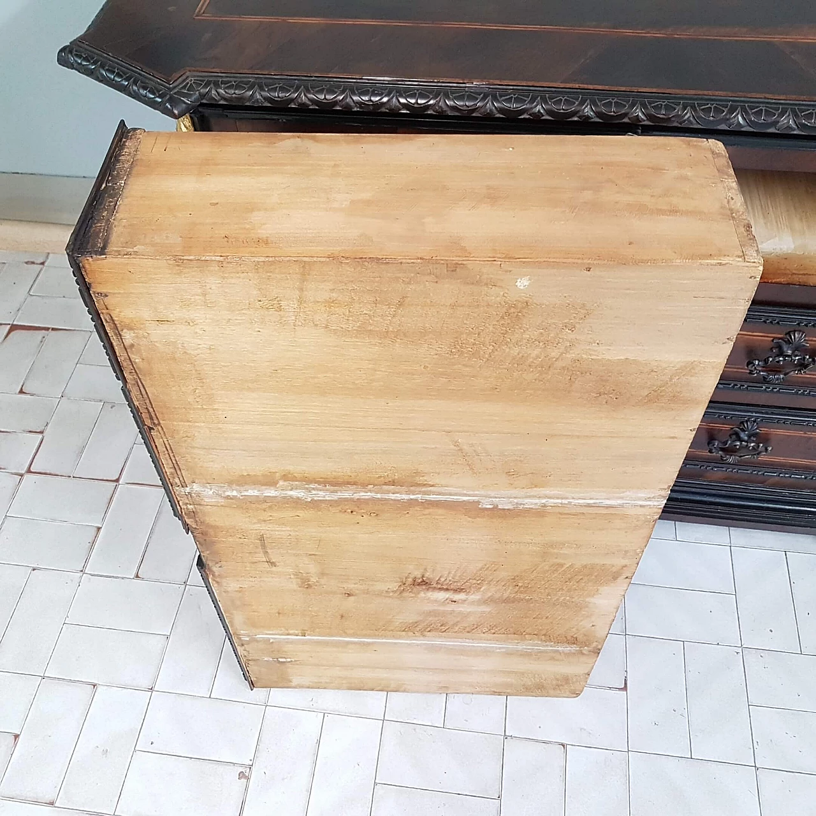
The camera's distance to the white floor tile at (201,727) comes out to 1.72 metres.
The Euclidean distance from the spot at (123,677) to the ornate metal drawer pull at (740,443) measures 1.02 metres.
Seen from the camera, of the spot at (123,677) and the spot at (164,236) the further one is the spot at (123,677).
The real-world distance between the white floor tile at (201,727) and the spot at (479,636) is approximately 0.46 metres.
